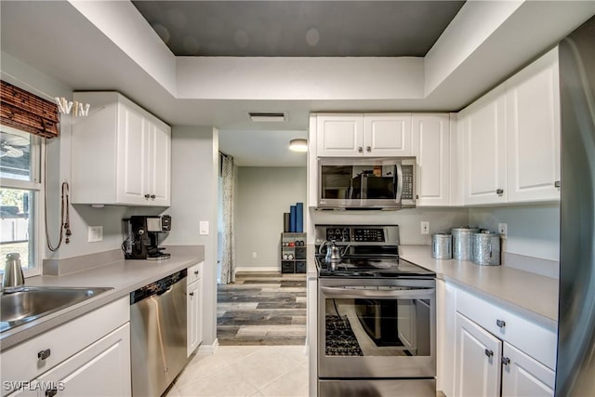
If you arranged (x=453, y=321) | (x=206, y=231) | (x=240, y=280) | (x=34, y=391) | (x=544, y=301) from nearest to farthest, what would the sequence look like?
(x=34, y=391) → (x=544, y=301) → (x=453, y=321) → (x=206, y=231) → (x=240, y=280)

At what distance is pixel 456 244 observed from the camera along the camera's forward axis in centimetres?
221

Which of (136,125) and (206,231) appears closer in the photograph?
(136,125)

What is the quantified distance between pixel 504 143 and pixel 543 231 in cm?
59

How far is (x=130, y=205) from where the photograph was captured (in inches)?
78.4

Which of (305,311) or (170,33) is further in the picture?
(305,311)

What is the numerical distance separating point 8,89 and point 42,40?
0.33 meters

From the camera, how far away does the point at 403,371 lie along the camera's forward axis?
5.97ft

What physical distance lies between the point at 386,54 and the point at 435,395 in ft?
7.56

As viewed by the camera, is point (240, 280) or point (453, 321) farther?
point (240, 280)

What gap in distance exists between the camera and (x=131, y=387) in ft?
5.11

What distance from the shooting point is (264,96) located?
6.48ft

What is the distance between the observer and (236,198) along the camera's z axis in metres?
6.07

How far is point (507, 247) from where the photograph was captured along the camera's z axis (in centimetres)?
200

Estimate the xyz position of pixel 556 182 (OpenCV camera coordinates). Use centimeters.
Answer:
(122, -7, 133)

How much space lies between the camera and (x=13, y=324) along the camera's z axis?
0.99 metres

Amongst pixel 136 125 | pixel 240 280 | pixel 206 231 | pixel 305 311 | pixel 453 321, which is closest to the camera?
pixel 453 321

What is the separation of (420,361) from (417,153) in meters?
1.48

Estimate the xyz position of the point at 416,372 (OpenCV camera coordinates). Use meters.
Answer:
(0.77, 1.13, 1.82)

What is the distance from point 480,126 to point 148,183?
247 centimetres

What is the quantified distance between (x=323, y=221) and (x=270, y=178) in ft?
12.2

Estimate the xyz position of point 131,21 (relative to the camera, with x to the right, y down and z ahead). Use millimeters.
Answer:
(-866, -922, 1464)

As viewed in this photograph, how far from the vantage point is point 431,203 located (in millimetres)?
2248
